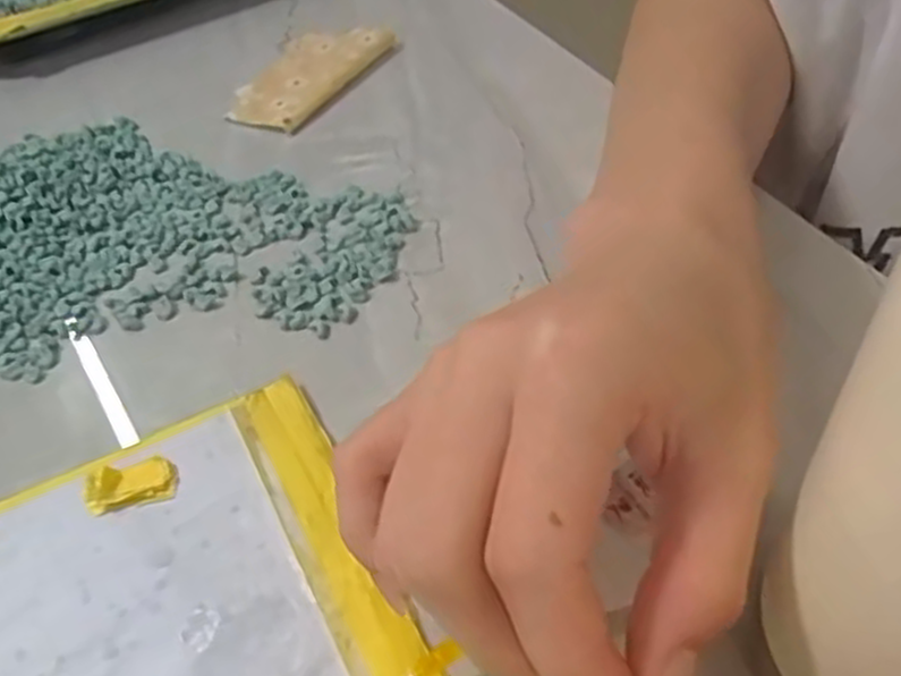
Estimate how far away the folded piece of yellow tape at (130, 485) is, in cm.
24.6
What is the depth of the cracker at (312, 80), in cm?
37.7
